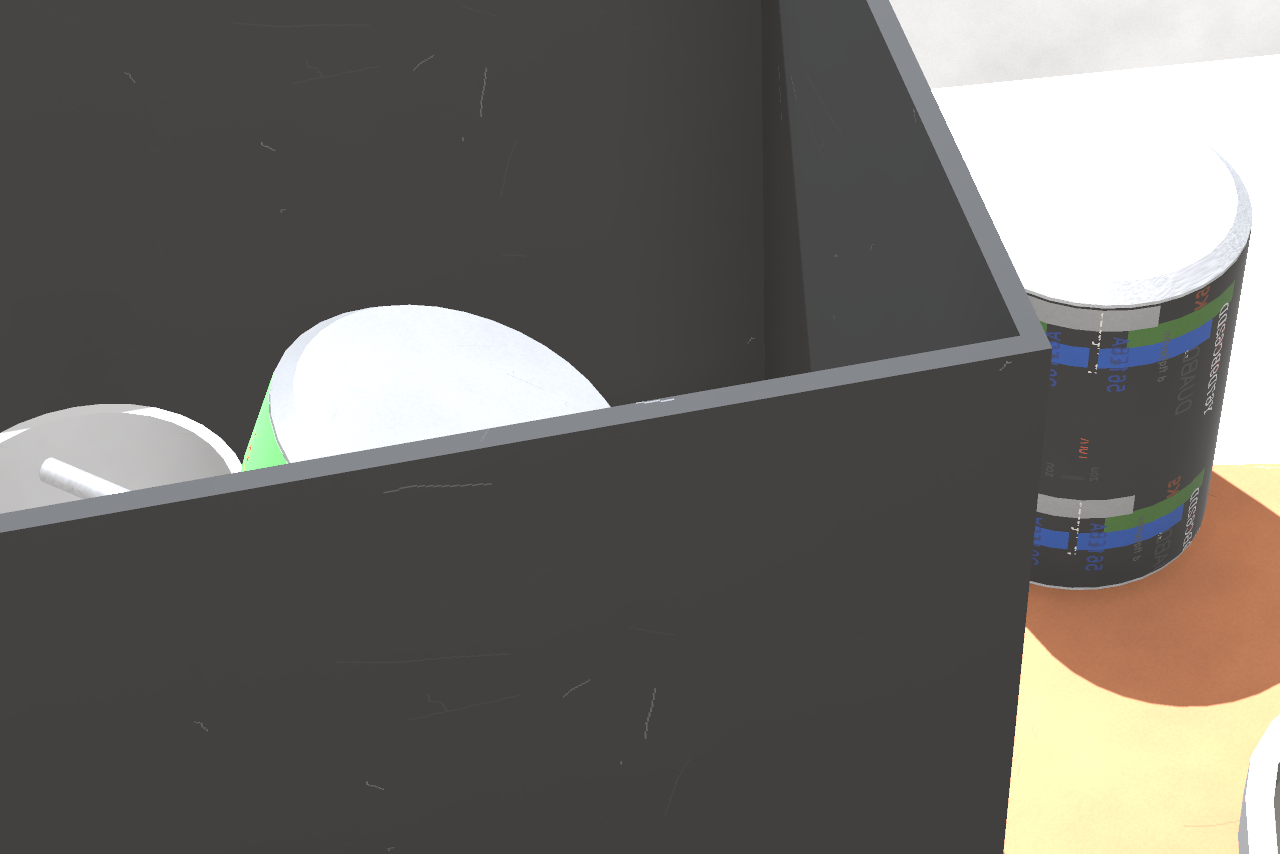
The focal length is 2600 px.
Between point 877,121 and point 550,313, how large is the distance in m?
0.174

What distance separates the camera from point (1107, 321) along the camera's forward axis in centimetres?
62.1

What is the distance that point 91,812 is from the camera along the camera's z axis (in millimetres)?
476

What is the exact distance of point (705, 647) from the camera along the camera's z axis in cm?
47.9

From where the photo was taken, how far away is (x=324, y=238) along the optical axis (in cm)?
64.7

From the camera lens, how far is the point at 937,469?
458 mm

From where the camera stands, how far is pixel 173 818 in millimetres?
482

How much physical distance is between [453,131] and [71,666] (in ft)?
0.730

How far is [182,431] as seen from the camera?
0.613 m

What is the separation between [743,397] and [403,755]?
101 millimetres

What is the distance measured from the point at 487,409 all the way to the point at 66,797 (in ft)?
0.468

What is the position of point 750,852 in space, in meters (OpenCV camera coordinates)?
(0.022, 0.086, 0.527)

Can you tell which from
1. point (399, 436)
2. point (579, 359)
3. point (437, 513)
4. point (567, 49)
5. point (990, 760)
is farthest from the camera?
point (579, 359)

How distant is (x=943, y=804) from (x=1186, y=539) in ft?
0.626

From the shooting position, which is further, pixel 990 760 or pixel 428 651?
pixel 990 760

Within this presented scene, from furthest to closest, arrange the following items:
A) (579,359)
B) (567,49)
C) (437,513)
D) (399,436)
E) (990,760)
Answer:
(579,359) > (567,49) > (399,436) > (990,760) > (437,513)

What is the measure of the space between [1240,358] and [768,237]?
0.550 feet

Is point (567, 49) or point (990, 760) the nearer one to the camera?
point (990, 760)

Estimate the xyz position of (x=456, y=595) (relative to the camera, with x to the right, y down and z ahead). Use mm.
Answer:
(-32, 29, 455)

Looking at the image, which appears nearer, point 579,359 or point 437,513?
point 437,513

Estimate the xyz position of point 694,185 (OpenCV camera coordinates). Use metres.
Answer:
(0.014, -0.061, 0.660)

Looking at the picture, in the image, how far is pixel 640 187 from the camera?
2.154 ft

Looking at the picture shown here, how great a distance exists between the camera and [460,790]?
494 millimetres
